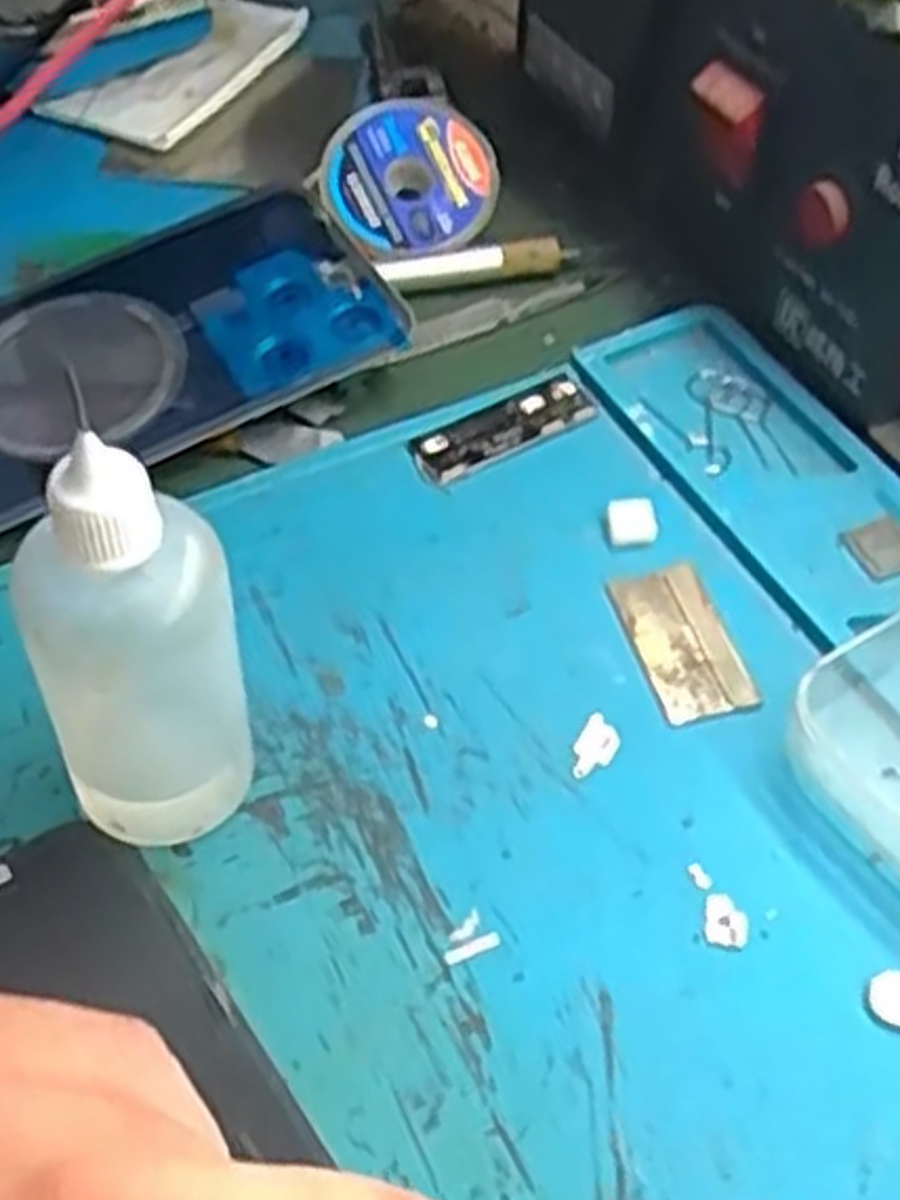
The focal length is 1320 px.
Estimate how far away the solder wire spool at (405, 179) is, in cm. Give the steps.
Opposite edges: (311, 183), (500, 183)
Actual size ≈ 5.0 cm
Apparent size = 500 - 311 = 189 px
Distance = focal length · actual size / apparent size = 1320 · 5.0 / 189 = 34.9 cm
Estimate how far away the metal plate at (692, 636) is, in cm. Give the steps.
Opposite edges: (647, 572), (717, 718)
Actual size ≈ 3.3 cm
Apparent size = √((717 - 647)² + (718 - 572)²) = 162 px
Distance = focal length · actual size / apparent size = 1320 · 3.3 / 162 = 26.9 cm
